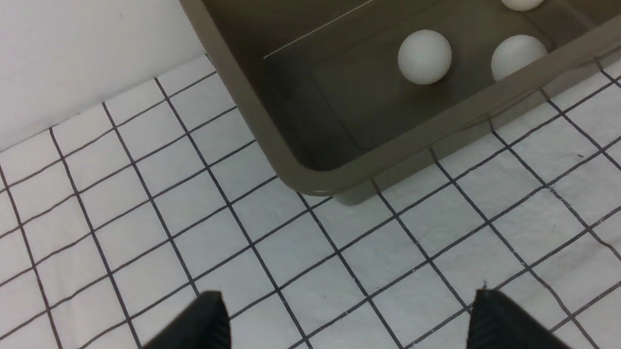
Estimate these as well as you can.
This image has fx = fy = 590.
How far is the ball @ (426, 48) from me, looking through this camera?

Approx. 16.7in.

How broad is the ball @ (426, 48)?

Approx. 1.5in.

